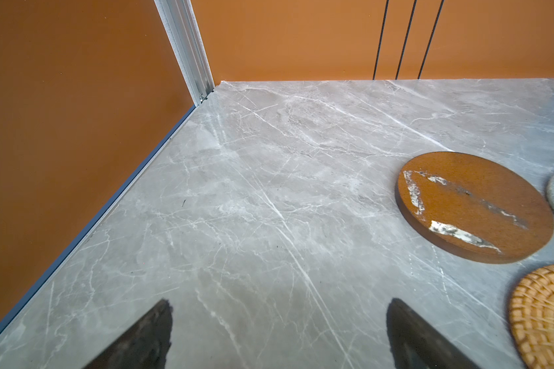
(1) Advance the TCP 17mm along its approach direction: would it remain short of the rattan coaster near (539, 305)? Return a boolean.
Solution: true
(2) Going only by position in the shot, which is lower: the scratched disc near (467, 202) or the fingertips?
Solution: the fingertips
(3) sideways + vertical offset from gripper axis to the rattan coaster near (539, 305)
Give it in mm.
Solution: 164mm right / 37mm down
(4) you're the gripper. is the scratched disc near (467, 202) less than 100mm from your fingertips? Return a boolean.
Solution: false
